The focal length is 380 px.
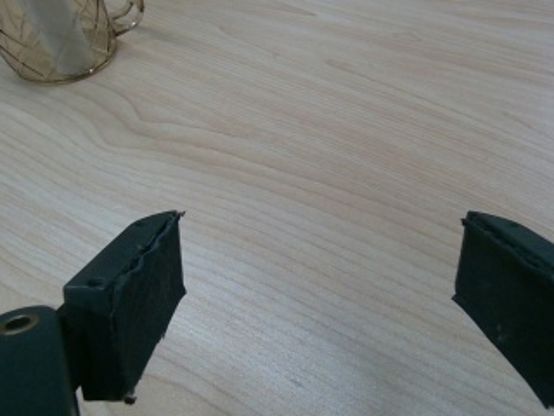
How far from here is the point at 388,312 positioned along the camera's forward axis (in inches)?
5.97

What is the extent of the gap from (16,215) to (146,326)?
5.91 inches

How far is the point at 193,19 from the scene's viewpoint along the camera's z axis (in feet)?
0.970

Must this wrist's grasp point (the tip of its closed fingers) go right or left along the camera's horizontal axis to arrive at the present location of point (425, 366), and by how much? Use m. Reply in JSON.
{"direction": "right", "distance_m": 0.044}

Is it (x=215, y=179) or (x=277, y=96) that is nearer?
(x=215, y=179)

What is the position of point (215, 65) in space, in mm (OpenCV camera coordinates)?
(-42, -98, 258)

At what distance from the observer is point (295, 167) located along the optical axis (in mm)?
200

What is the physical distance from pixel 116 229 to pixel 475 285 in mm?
154

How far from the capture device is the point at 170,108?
23.2 cm

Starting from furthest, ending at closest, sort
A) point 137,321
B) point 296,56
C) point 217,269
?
point 296,56, point 217,269, point 137,321

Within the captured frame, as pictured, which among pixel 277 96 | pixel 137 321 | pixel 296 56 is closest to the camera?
pixel 137 321

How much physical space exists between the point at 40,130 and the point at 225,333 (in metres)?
0.169

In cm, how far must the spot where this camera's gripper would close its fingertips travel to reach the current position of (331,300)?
5.5

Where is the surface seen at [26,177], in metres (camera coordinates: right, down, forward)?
(-0.132, -0.016, 0.201)

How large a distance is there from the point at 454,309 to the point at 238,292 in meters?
0.089

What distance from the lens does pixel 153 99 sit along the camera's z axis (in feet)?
0.780

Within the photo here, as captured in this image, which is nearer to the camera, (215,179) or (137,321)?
(137,321)

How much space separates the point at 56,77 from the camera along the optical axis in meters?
0.247

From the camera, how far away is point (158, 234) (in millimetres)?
85

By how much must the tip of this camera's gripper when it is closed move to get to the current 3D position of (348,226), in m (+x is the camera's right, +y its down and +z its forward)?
(0.022, 0.002, 0.065)

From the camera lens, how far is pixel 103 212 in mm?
186

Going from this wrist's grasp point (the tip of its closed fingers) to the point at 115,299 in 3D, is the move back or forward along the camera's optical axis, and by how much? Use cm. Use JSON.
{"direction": "back", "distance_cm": 4.7}

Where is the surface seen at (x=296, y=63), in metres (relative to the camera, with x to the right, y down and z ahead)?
(0.014, -0.099, 0.257)

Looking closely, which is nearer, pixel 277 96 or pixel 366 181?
pixel 366 181

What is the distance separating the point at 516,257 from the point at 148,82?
0.238m

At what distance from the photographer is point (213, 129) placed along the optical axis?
220mm
